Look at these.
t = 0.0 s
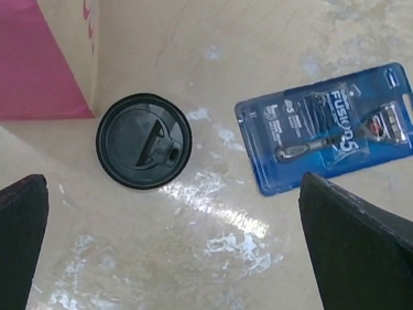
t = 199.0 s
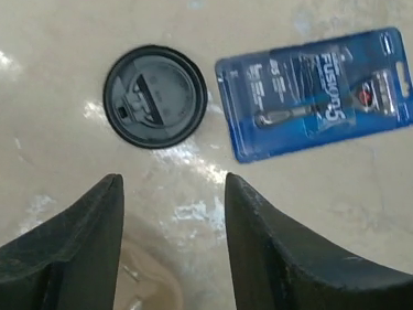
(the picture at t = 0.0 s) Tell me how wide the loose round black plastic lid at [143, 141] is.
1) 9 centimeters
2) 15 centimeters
1)
